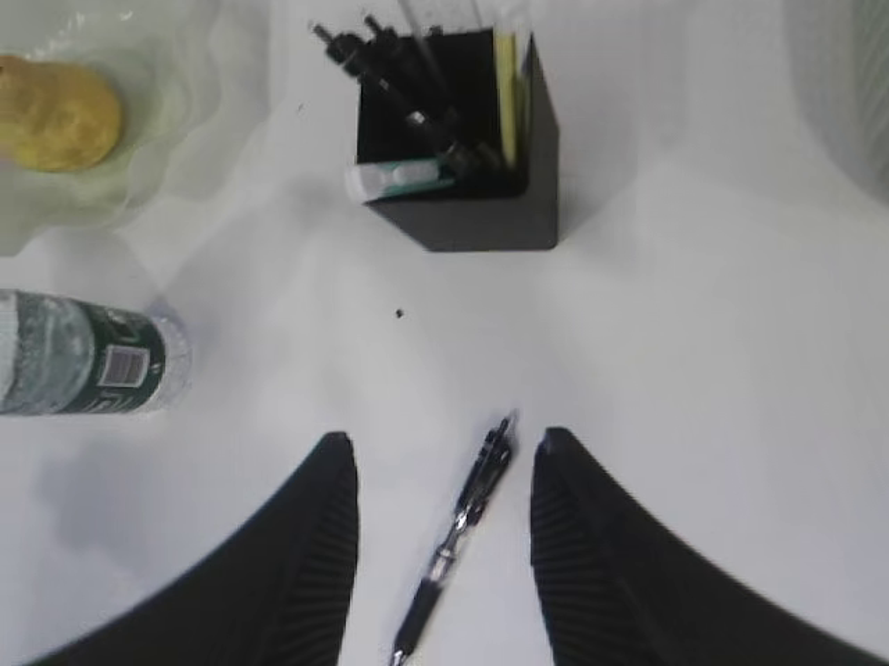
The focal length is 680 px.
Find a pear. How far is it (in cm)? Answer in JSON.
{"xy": [57, 113], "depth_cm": 39.7}
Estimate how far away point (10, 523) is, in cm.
43.3
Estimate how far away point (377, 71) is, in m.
0.276
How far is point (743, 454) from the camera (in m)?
0.325
